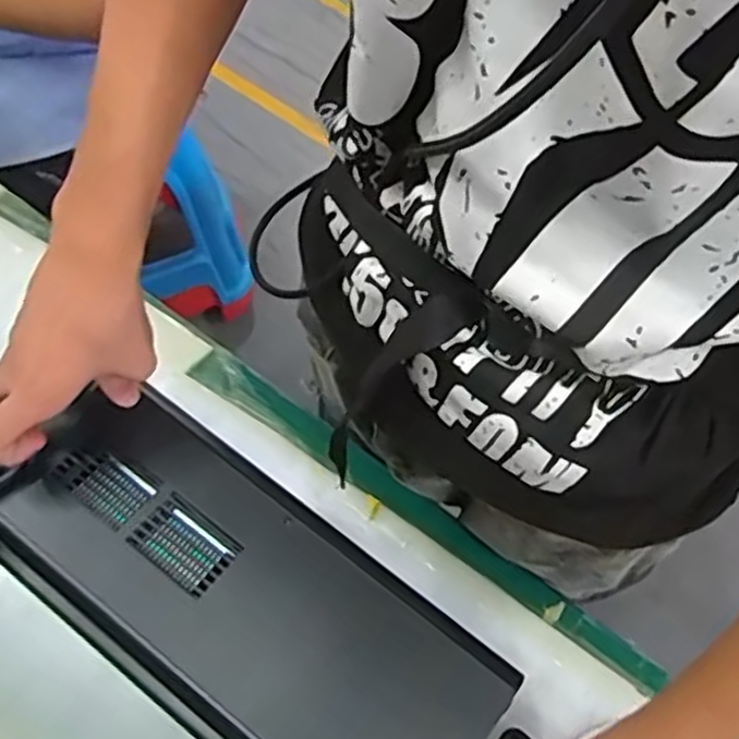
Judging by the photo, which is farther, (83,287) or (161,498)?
(161,498)

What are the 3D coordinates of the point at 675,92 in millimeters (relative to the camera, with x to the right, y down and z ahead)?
(85, -77, 215)

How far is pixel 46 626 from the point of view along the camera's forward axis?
0.622 metres

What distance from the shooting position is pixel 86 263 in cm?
40.7

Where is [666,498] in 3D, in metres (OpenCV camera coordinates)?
(0.159, 0.069, 0.400)

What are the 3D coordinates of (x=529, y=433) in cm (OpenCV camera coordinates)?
(8.1, 3.2, 38.3)

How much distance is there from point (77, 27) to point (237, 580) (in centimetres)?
76.8

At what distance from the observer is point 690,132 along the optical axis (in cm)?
22.5

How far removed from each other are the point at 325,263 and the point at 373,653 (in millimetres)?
233

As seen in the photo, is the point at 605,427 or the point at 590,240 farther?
the point at 605,427

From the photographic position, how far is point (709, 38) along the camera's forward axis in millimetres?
196

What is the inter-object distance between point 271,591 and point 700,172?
0.331 metres

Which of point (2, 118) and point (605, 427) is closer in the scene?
point (605, 427)

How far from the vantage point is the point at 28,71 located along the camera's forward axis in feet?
3.330

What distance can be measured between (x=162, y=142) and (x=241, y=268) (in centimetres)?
116.8

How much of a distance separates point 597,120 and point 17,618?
58.6cm

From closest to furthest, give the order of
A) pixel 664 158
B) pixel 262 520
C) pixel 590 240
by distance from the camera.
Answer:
pixel 664 158 < pixel 590 240 < pixel 262 520

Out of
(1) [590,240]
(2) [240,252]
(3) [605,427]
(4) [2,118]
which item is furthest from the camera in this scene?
(2) [240,252]

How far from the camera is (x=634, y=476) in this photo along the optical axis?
0.379 meters

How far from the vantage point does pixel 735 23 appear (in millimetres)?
189

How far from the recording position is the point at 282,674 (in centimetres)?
43.3

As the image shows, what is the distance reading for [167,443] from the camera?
1.650 ft

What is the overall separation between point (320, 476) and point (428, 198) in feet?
1.271
